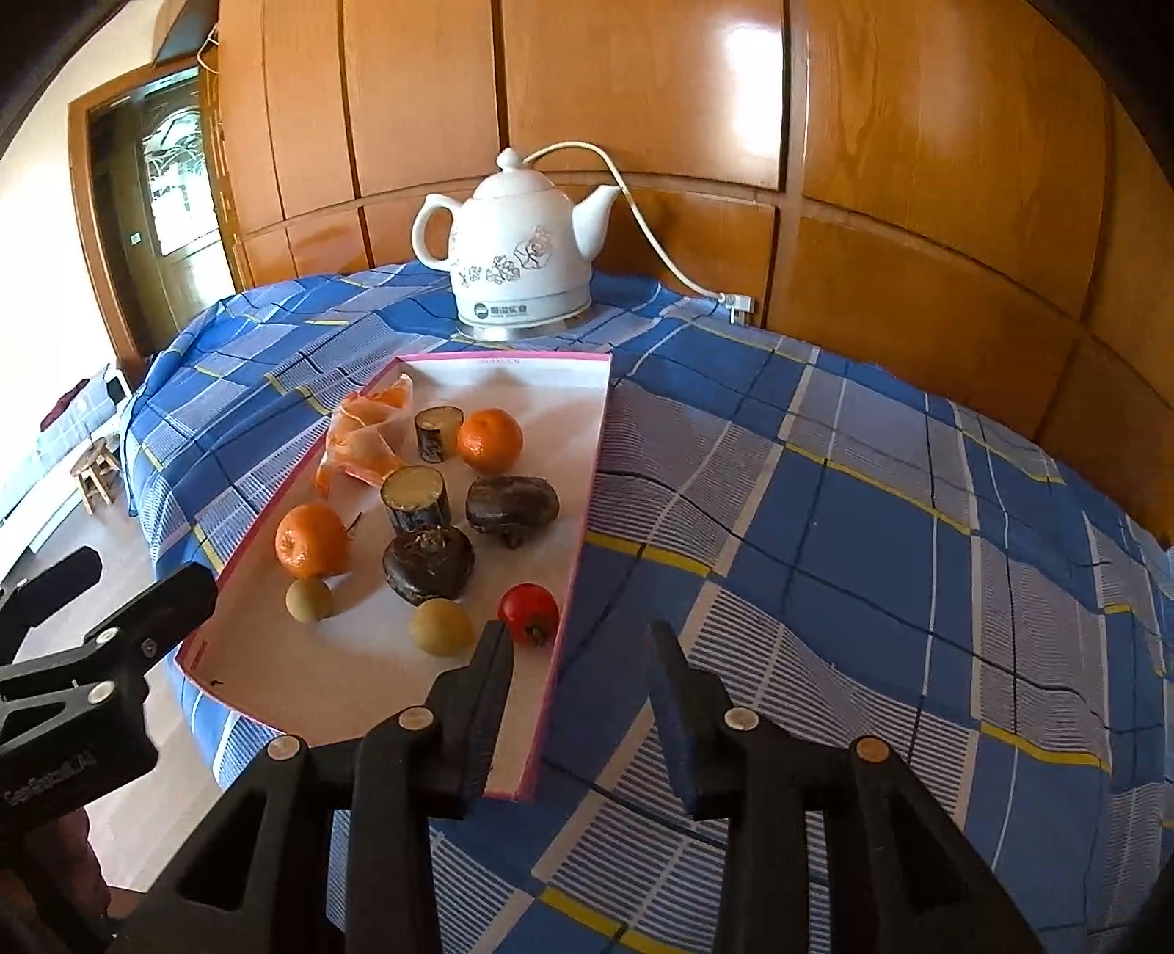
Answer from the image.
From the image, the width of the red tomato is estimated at 1.0 inches.
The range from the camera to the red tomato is 7.1 inches.
